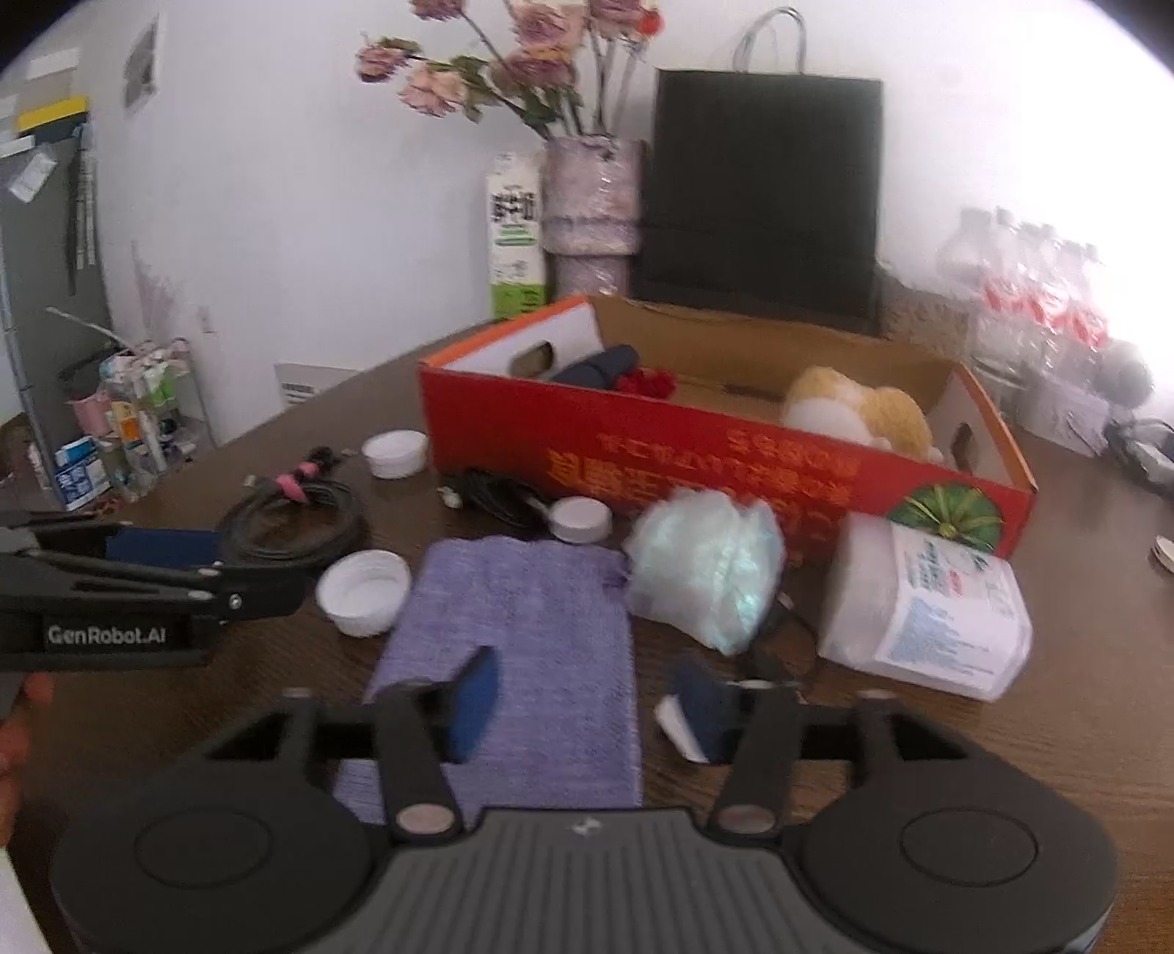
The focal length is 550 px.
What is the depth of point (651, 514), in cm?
20.8
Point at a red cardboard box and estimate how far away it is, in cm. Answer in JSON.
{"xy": [734, 463], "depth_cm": 24.0}
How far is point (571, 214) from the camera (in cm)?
55.6
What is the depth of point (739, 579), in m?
0.191
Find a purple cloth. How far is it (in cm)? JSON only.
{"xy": [529, 632], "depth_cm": 21.5}
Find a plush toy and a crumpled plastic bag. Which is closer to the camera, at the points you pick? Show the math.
Plush toy: at (859, 412), depth ≈ 29.8 cm
Crumpled plastic bag: at (705, 573), depth ≈ 19.0 cm
Compare the depths: 19.0 < 29.8
Answer: crumpled plastic bag
